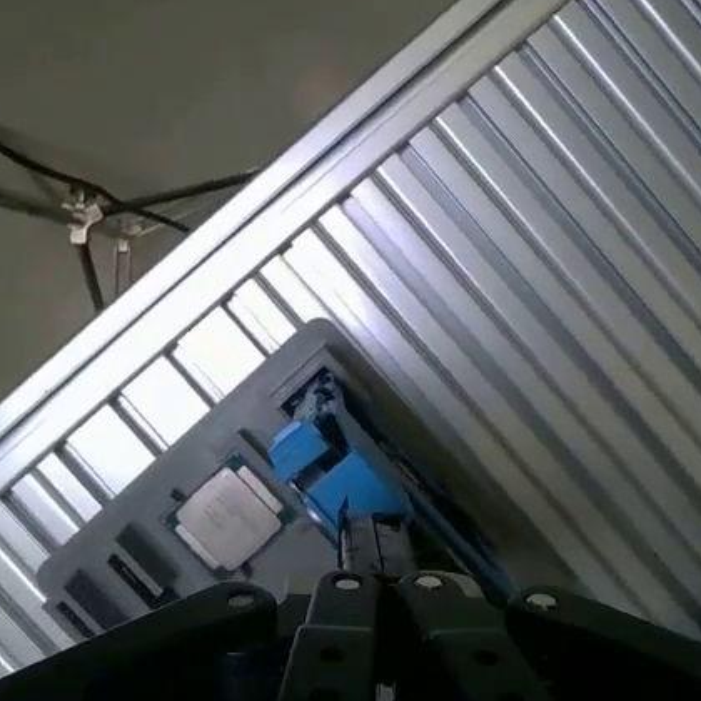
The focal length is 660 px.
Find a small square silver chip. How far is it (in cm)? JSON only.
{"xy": [227, 516], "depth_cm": 32.7}
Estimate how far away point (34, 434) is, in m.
0.348
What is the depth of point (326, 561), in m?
0.337
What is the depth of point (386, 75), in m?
0.339
